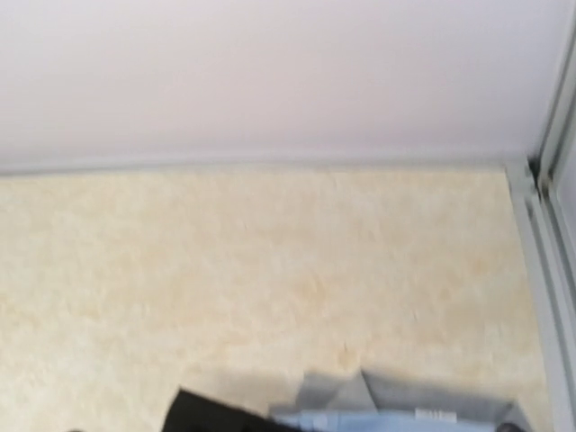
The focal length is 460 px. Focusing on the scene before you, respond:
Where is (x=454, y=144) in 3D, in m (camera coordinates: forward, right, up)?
(0.538, 0.210, 0.088)

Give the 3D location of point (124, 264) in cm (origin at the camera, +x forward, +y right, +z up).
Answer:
(50.4, -18.0, -5.4)

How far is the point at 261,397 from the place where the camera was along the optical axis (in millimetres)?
385

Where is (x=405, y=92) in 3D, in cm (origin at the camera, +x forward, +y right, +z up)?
(49.4, 13.6, 13.9)

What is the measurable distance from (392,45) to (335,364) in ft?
1.05

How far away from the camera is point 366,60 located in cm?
47.1

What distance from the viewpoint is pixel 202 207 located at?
54.2 centimetres

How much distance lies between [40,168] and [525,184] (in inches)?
26.61

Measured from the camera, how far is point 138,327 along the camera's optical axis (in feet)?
1.47

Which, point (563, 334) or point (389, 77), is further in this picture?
point (389, 77)

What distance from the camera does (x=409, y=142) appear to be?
0.55m

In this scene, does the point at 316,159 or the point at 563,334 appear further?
the point at 316,159

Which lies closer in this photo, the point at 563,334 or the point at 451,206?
the point at 563,334

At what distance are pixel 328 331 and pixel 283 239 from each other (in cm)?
11.9

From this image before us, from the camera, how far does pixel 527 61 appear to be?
1.442 ft

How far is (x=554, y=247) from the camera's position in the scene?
1.449 feet

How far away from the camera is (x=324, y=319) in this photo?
42.5 cm

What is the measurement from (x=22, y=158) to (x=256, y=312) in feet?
1.56

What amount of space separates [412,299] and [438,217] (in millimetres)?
107

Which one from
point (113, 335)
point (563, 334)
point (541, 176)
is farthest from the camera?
point (541, 176)

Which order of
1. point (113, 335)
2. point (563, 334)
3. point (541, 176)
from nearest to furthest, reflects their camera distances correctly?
point (563, 334) < point (113, 335) < point (541, 176)

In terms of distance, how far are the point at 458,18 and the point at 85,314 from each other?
0.49m

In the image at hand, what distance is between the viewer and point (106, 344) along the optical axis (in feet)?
1.44
